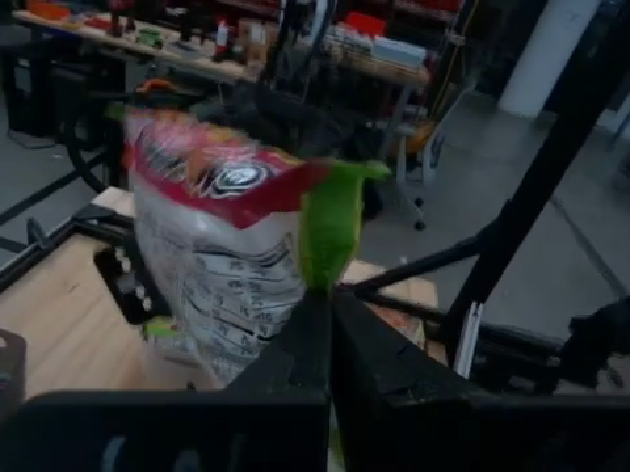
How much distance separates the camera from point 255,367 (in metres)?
0.066

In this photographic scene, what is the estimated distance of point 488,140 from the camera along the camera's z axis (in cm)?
530.8

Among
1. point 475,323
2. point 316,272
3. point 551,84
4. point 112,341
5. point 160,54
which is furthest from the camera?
point 551,84

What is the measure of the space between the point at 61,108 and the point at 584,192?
17.243 feet

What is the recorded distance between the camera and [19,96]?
2.586 meters

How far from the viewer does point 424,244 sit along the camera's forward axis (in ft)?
9.522

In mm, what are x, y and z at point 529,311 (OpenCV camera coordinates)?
(1294, 458, 2619)

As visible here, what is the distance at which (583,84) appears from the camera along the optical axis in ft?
1.644

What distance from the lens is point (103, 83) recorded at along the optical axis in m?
2.553

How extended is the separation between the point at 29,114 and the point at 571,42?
16.490 feet

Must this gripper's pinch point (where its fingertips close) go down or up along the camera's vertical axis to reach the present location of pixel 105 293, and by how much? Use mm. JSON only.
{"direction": "down", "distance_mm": 74}

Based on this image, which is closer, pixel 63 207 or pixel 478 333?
pixel 478 333

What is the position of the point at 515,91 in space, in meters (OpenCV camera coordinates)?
(2.243, -1.630, 4.884)

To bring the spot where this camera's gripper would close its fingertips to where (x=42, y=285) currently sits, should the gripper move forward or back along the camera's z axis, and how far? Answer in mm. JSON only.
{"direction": "forward", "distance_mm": 543}

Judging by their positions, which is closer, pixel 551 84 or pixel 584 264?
pixel 584 264

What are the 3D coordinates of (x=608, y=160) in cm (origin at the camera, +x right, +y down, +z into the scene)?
(337.8, -86.9, 504.3)

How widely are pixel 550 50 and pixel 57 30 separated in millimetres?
4634

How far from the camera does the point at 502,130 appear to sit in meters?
5.277

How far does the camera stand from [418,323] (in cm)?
79.7

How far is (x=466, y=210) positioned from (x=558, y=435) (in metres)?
3.744

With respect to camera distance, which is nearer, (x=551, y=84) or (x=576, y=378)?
(x=576, y=378)

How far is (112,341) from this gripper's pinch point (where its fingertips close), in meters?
0.595

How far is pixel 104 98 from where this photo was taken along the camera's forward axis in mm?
2407

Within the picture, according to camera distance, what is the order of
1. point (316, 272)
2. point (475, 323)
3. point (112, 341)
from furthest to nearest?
point (475, 323), point (112, 341), point (316, 272)

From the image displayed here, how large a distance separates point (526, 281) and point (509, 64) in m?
3.077

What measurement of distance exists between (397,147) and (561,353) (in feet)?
7.272

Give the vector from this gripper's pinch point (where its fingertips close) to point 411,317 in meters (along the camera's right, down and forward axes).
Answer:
(0.177, 0.136, 0.707)
